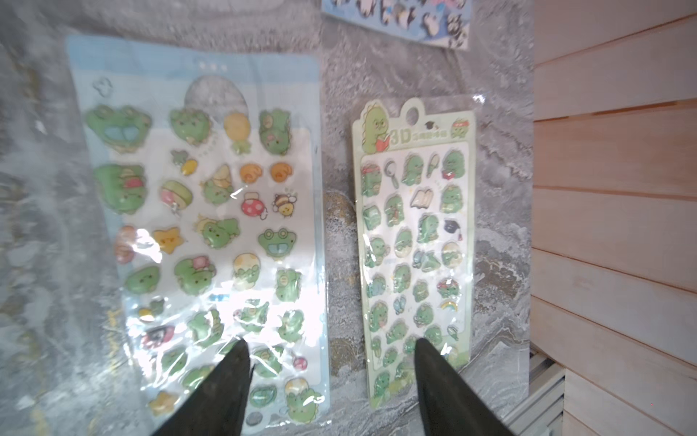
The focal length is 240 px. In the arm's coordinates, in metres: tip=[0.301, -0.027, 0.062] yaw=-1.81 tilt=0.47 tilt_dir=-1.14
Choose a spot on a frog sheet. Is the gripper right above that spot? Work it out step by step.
Frog sheet: at (203, 226)
Where the gripper would land: (302, 289)
Gap right in the image ≈ -0.049 m
Gap up in the image ≈ 0.040 m
Image right, in the arm's axes = (cos(yaw), sin(yaw)) = (cos(-1.81), sin(-1.81)) = (-0.237, -0.972)
Image up, in the arm's axes = (-sin(yaw), cos(yaw)) = (0.972, -0.237)
Move = gap right × image right + gap up × image up = -0.049 × (-0.237, -0.972) + 0.040 × (0.972, -0.237) = (0.050, 0.038) m
Goal = tip + move = (0.301, -0.027) + (0.050, 0.038) = (0.351, 0.011) m
Length of the move = √(0.050² + 0.038²) = 0.063 m
Lined up (within 0.02 m)? 0.063 ≥ 0.02, so no
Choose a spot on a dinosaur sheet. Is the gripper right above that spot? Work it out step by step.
Dinosaur sheet: at (414, 246)
Where the gripper would land: (302, 289)
Gap right in the image ≈ 0.083 m
Gap up in the image ≈ 0.016 m
Image right, in the arm's axes = (cos(yaw), sin(yaw)) = (cos(-1.81), sin(-1.81)) = (-0.237, -0.972)
Image up, in the arm's axes = (-sin(yaw), cos(yaw)) = (0.972, -0.237)
Move = gap right × image right + gap up × image up = 0.083 × (-0.237, -0.972) + 0.016 × (0.972, -0.237) = (-0.004, -0.084) m
Goal = tip + move = (0.301, -0.027) + (-0.004, -0.084) = (0.297, -0.111) m
Length of the move = √((-0.004)² + (-0.084)²) = 0.084 m
Lined up (within 0.02 m)? 0.084 ≥ 0.02, so no
